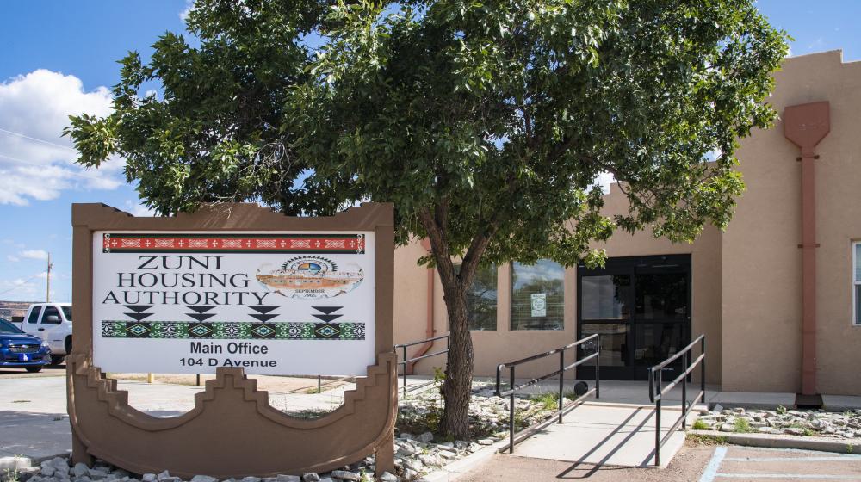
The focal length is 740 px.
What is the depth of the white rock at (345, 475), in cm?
722.5
